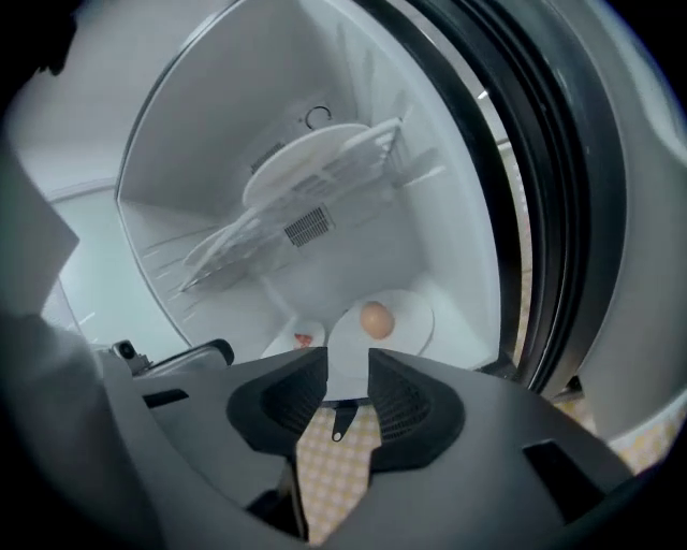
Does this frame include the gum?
no
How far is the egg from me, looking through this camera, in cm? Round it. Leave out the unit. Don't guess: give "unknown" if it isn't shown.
20
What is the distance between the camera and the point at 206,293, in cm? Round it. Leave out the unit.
24
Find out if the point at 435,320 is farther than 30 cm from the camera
no
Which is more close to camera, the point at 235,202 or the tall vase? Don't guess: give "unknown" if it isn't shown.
unknown
